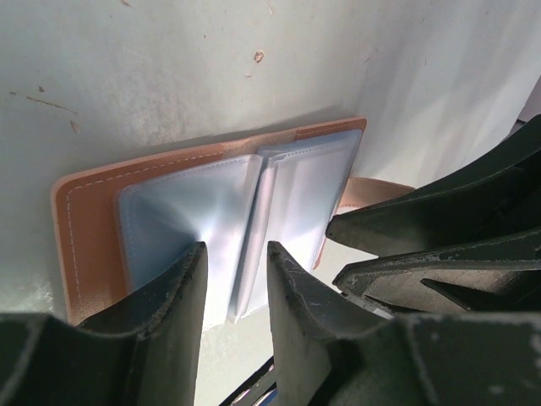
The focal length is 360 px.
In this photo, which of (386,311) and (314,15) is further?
(386,311)

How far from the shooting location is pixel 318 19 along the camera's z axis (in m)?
0.137

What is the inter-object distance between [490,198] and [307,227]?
9.4 centimetres

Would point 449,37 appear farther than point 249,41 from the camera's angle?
Yes

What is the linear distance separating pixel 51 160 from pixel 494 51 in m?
0.351

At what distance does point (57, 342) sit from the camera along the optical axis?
0.033 meters

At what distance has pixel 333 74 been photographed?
16.2 cm

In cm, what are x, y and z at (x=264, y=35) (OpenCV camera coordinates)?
(-0.2, -5.6, 12.2)

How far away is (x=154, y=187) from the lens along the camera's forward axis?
11.3 centimetres

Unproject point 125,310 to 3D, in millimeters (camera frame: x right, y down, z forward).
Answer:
(-31, 23, 75)

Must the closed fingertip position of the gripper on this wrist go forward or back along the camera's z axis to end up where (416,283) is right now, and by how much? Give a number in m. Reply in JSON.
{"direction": "forward", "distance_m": 0.020}

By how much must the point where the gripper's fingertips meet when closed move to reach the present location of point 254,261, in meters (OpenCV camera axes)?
(0.007, 0.010, 0.025)

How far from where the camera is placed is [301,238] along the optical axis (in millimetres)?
196

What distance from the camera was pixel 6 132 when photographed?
0.256 ft

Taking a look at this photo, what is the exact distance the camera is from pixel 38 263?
0.100 m

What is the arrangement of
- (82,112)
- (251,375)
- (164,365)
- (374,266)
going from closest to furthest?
(164,365)
(82,112)
(374,266)
(251,375)

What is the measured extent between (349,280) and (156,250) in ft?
0.292

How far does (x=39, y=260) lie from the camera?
0.100 meters

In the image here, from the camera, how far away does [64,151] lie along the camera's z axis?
0.296 feet

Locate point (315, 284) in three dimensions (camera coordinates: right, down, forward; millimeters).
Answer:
(12, 22, 97)

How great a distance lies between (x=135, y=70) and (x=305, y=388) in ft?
0.281

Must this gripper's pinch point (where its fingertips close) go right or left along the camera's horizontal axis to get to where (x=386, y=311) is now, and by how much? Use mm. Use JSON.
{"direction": "right", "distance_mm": 71}

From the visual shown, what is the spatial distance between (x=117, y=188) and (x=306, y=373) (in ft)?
0.243

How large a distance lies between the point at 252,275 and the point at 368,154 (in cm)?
11.0

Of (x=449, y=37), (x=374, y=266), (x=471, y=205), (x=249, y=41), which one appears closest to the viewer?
(x=249, y=41)

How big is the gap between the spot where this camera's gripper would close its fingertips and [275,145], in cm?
4.5

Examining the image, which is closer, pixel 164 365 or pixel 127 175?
pixel 164 365
